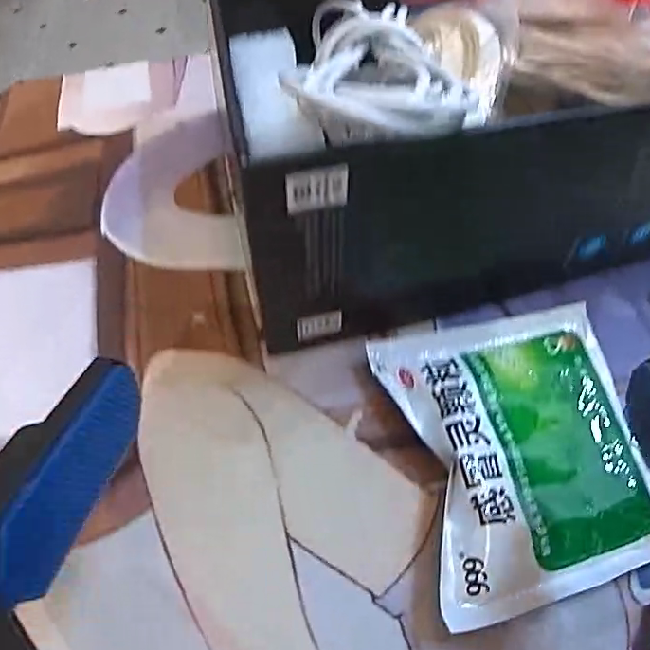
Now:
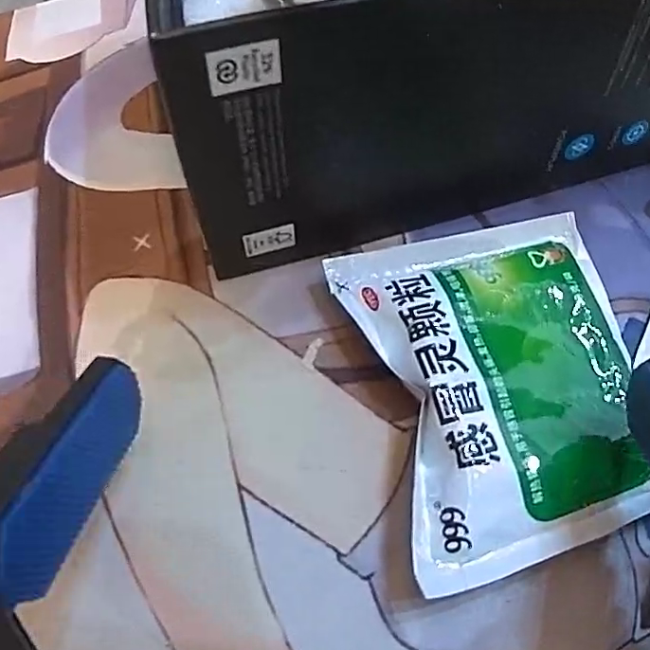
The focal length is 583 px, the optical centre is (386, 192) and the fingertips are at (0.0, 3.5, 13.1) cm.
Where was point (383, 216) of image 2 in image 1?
[418, 304]
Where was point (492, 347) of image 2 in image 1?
[511, 422]
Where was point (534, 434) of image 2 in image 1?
[545, 497]
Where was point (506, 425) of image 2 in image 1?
[521, 490]
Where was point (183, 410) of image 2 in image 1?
[238, 469]
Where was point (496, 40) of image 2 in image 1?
[528, 161]
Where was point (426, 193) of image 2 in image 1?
[456, 284]
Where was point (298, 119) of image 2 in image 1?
[355, 225]
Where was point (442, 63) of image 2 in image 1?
[482, 184]
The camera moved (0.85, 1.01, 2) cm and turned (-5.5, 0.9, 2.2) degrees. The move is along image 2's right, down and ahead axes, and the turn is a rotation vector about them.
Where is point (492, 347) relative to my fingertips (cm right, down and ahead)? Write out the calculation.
Same point in image 1: (511, 422)
Lens distortion: too large to triangulate
Depth by eye ≈ 12.5 cm
Right of the camera ≈ 2.4 cm
Down from the camera ≈ 3.5 cm
Offset = (right, down, depth) − fingertips = (2.4, 3.5, 12.5) − (0.0, 3.5, 13.1) = (2.4, 0.0, -0.6) cm
Between the fingers? maybe
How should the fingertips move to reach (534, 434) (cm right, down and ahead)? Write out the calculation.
Same point in image 1: (545, 497)
Lens distortion: too large to triangulate
Depth by eye ≈ 11.2 cm
Right of the camera ≈ 3.1 cm
Down from the camera ≈ 5.1 cm
Offset = (right, down, depth) − fingertips = (3.1, 5.1, 11.2) − (0.0, 3.5, 13.1) = (3.1, 1.6, -1.9) cm
Between the fingers? maybe
